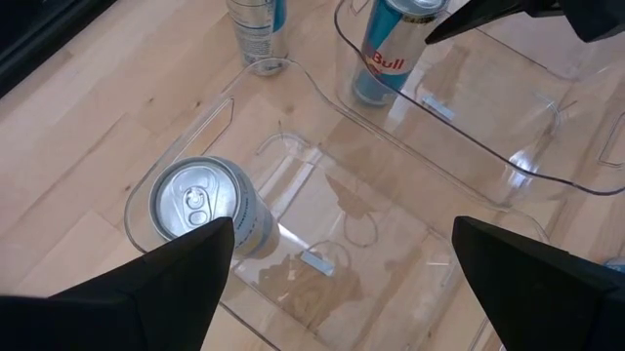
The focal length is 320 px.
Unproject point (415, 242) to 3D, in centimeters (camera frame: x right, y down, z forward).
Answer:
(10.1, 6.4, 31.8)

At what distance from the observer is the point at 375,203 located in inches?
12.81

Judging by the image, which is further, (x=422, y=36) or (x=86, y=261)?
(x=86, y=261)

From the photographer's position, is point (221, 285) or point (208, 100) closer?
point (221, 285)

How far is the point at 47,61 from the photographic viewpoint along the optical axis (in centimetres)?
34.4

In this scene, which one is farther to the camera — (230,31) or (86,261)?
(230,31)

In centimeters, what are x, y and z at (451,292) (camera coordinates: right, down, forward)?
(13.3, 11.0, 30.7)

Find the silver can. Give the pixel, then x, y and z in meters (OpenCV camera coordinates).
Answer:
(203, 207), at (-0.067, 0.017, 0.191)

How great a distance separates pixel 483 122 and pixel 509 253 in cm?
32.0

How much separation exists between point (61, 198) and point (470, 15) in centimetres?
38.4

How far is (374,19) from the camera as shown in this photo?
0.243 metres

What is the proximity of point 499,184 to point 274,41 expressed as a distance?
27.7 centimetres

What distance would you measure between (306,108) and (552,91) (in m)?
0.292

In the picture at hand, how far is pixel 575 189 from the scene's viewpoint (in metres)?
0.340

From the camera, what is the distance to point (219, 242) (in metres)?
0.093

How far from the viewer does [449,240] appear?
31.9cm

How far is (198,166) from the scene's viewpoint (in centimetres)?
19.7

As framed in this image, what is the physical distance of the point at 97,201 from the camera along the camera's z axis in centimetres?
31.1
